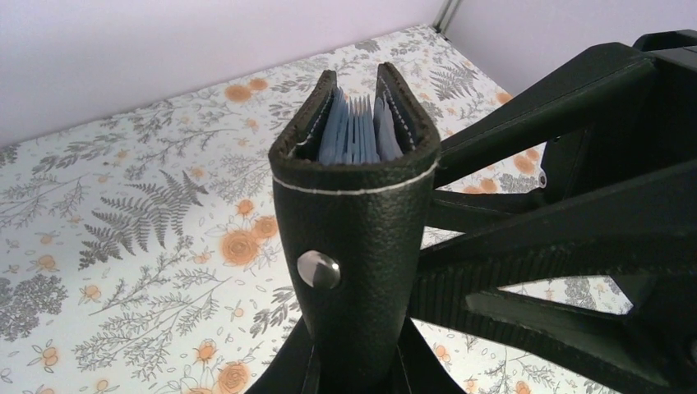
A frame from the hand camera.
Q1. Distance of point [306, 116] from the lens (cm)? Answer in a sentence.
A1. The camera sees point [306, 116] at a depth of 6.8cm.

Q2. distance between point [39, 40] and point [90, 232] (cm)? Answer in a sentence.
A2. From point [39, 40] to point [90, 232] it is 20.9cm.

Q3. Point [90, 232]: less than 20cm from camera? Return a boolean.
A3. False

